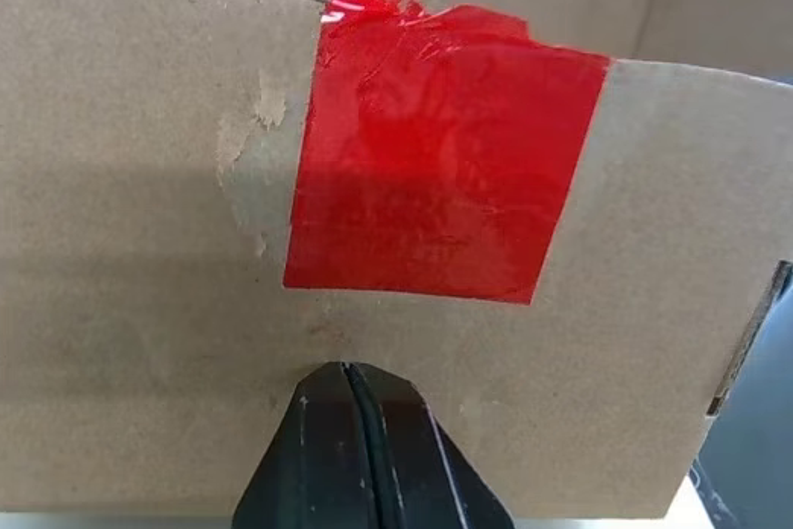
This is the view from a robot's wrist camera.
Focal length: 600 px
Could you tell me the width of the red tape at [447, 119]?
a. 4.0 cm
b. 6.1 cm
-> a
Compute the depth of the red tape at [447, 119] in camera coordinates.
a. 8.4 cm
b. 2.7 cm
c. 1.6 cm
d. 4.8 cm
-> a
